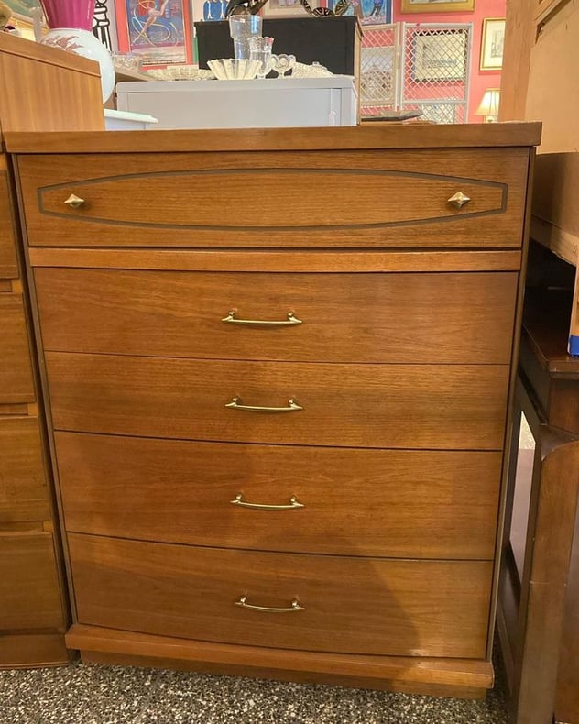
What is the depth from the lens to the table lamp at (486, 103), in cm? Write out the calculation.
Edge pixels: (489, 88), (486, 122)
Real span across the line of sight ≈ 23.9 cm
Span in the image = √((489 − 486)² + (122 − 88)²) = 34 px
Focal length ≈ 640 px
Distance = focal length × real span / span in the image = 640 × 23.9 / 34 = 449.9 cm
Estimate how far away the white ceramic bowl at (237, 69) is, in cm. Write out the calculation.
Edge pixels: (208, 67), (261, 66)
Real span across the line of sight ≈ 11.3 cm
Span in the image = √((261 − 208)² + (67 − 66)²) = 53 px
Distance = focal length × real span / span in the image = 640 × 11.3 / 53 = 136.5 cm
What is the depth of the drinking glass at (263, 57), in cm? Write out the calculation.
Edge pixels: (261, 36), (258, 78)
Real span across the line of sight ≈ 9.2 cm
Span in the image = √((261 − 258)² + (78 − 36)²) = 42 px
Distance = focal length × real span / span in the image = 640 × 9.2 / 42 = 140.2 cm
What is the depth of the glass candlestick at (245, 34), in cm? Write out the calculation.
Edge pixels: (245, 14), (245, 59)
Real span across the line of sight ≈ 9.8 cm
Span in the image = 59 − 14 = 45 px
Distance = focal length × real span / span in the image = 640 × 9.8 / 45 = 139.4 cm
